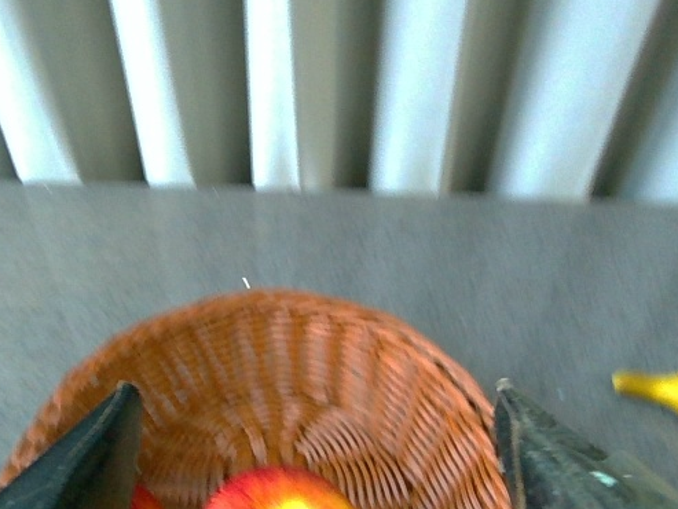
Q: Is the wicker basket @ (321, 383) found on the right side of the jaws from the camera's view?
A: Yes.
Q: How far forward until the jaws are level with the wicker basket? Answer in a sentence.
A: The wicker basket is 7.3 inches ahead.
